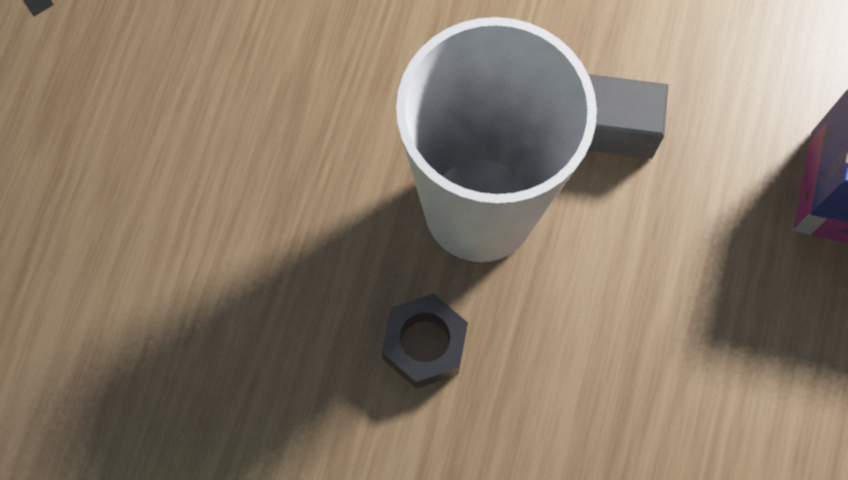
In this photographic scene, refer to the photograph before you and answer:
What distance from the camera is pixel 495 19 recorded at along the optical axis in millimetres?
424

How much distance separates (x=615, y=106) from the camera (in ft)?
1.649

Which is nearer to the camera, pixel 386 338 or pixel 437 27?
pixel 386 338

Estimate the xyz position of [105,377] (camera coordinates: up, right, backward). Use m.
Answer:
(-0.057, -0.131, -0.498)

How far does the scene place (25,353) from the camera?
50.1cm

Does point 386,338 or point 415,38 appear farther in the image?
point 415,38

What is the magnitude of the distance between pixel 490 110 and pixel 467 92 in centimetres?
1.9

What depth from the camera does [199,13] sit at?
1.791 ft

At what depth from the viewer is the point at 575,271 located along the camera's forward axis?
51.2 cm

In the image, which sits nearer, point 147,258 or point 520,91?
point 520,91

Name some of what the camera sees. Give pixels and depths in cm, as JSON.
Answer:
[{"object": "nut", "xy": [415, 315], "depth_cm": 49.1}]

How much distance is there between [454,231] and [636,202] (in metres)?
0.098

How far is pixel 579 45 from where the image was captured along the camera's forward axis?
54.2cm

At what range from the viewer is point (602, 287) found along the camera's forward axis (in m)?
0.510

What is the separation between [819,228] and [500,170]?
0.136m

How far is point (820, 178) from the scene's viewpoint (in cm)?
49.2

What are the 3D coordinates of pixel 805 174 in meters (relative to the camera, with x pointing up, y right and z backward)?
(0.028, 0.164, -0.520)

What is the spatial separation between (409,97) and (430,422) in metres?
0.144
